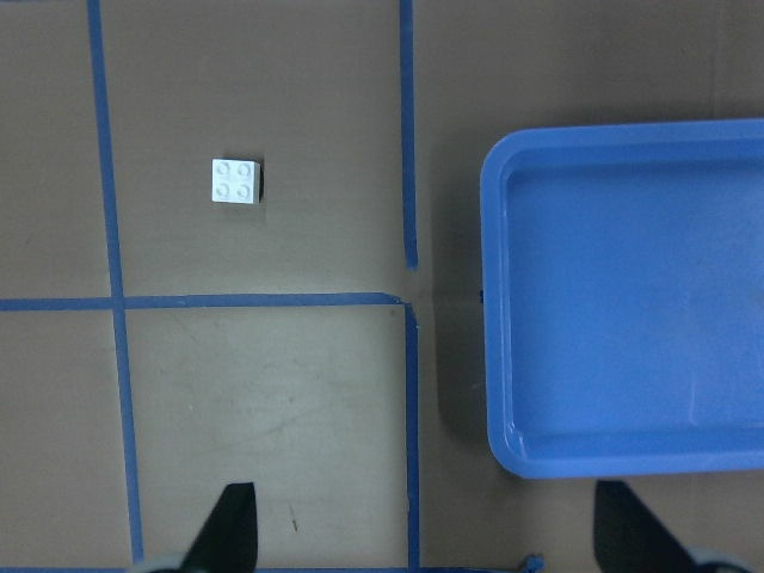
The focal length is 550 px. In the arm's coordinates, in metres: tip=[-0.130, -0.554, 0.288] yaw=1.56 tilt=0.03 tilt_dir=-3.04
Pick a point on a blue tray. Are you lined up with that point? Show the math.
Blue tray: pixel (624, 229)
Spot straight below the gripper: (404, 329)
Offset right in the image ≈ 0.176 m
Offset up in the image ≈ 0.078 m
Image right, in the arm's axes = (cos(yaw), sin(yaw)) = (cos(1.56), sin(1.56)) = (0.011, 1.000)
Image up, in the arm's axes = (-sin(yaw), cos(yaw)) = (-1.000, 0.011)
Move = offset right × image right + offset up × image up = 0.176 × (0.011, 1.000) + 0.078 × (-1.000, 0.011) = (-0.076, 0.177) m
Target = tip + move = (-0.130, -0.554) + (-0.076, 0.177) = (-0.206, -0.377) m
Distance to move = √((-0.076)² + 0.177²) = 0.193 m
Lined up (within 0.02 m)? 0.193 ≥ 0.02, so no
